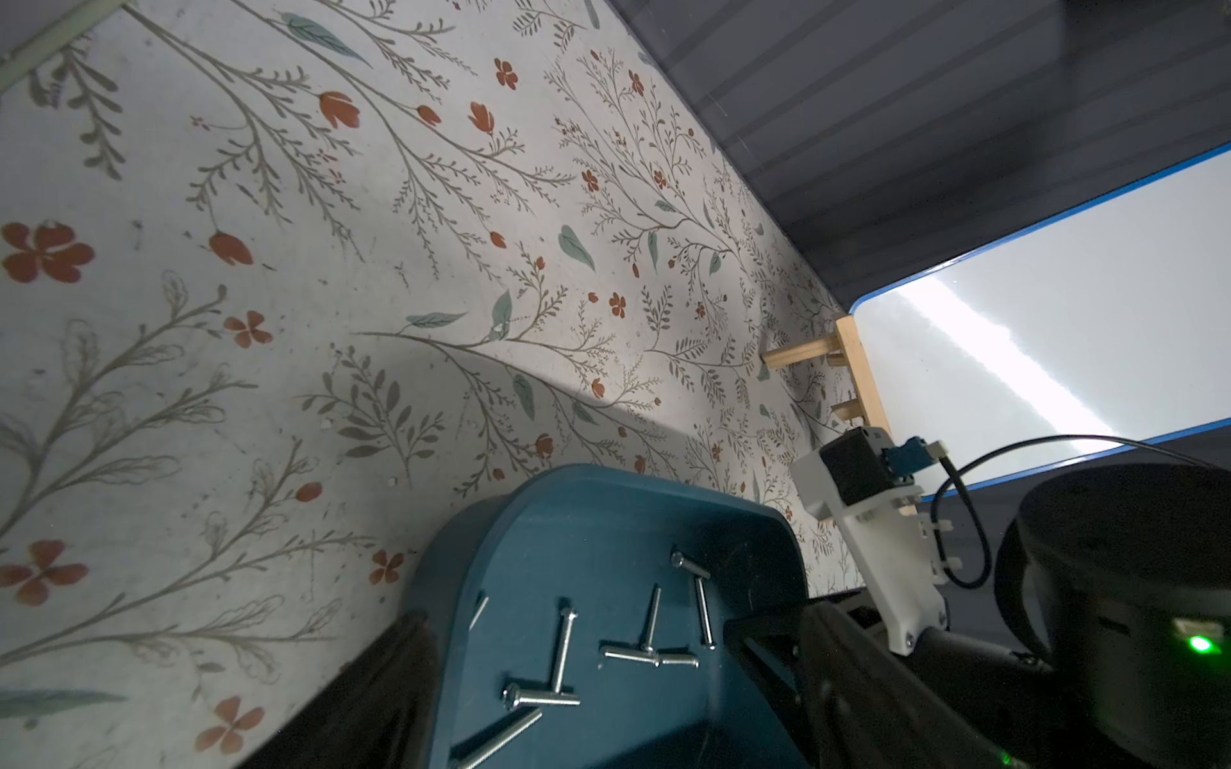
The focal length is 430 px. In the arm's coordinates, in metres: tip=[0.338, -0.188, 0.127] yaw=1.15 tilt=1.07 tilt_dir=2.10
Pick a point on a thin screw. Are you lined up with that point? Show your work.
Thin screw: at (566, 612)
Going straight down, the gripper lands at: (416, 592)
Offset right in the image ≈ 0.073 m
Offset up in the image ≈ -0.014 m
Image right, in the arm's axes = (cos(yaw), sin(yaw)) = (cos(1.15), sin(1.15)) = (0.408, 0.913)
Image up, in the arm's axes = (-sin(yaw), cos(yaw)) = (-0.913, 0.408)
Move = offset right × image right + offset up × image up = 0.073 × (0.408, 0.913) + (-0.014) × (-0.913, 0.408) = (0.043, 0.061) m
Target = tip + move = (0.338, -0.188) + (0.043, 0.061) = (0.381, -0.127) m
Length of the move = √(0.043² + 0.061²) = 0.075 m
Lined up (within 0.02 m)? 0.075 ≥ 0.02, so no
